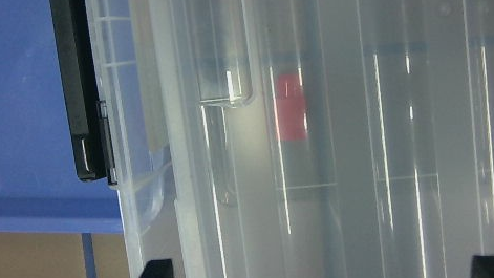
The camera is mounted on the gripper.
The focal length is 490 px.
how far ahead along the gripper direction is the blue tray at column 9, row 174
31.2 cm
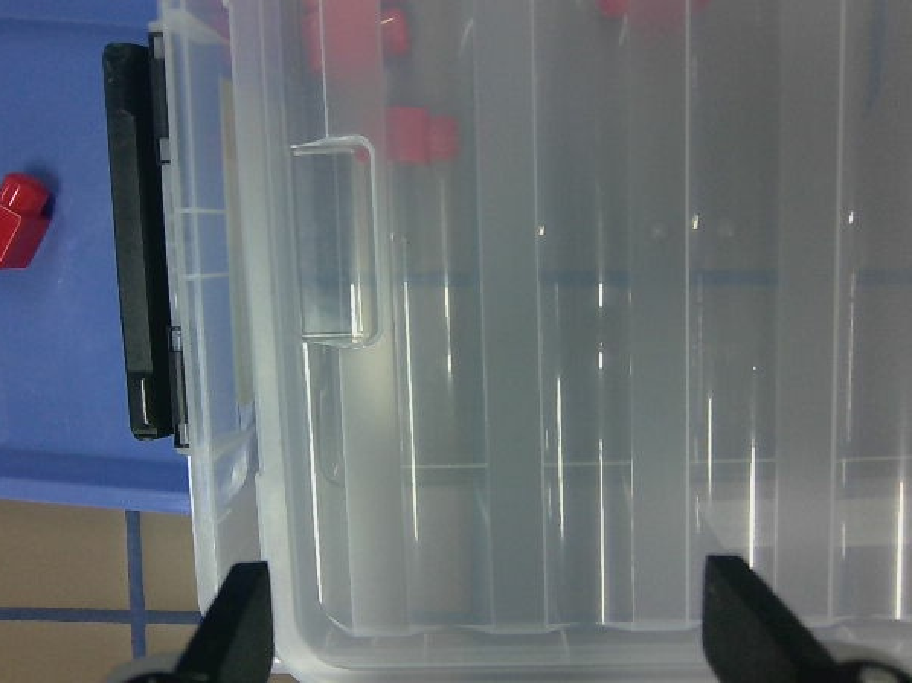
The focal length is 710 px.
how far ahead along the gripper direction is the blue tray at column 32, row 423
31.4 cm
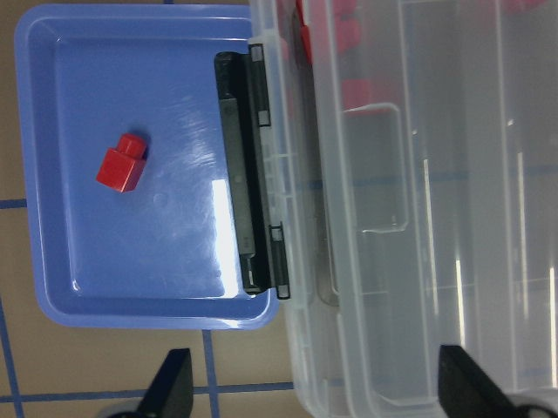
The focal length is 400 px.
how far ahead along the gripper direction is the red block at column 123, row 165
26.2 cm
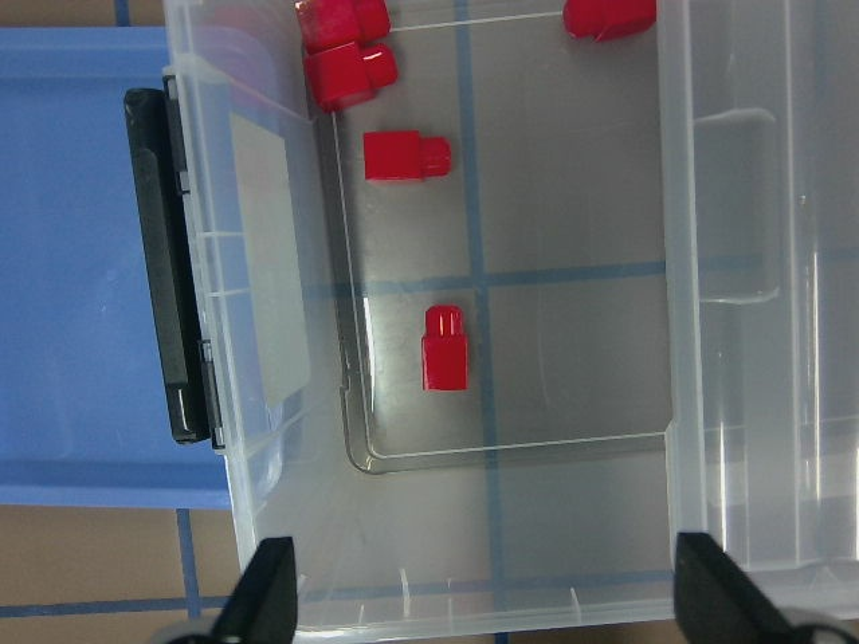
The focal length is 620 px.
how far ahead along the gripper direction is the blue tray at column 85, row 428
30.8 cm
